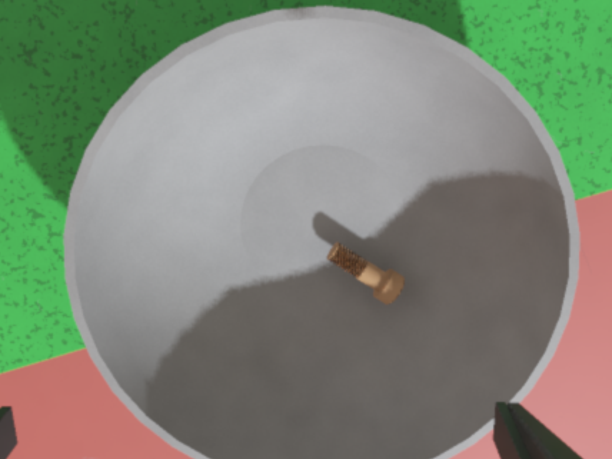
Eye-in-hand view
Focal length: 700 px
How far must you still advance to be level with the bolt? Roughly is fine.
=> approximately 11 centimeters
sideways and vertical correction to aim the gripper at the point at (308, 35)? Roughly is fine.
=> 1 centimeter to the right and 8 centimeters up
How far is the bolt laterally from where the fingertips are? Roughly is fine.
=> 3 centimeters to the right
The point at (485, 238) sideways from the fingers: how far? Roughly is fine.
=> 7 centimeters to the right
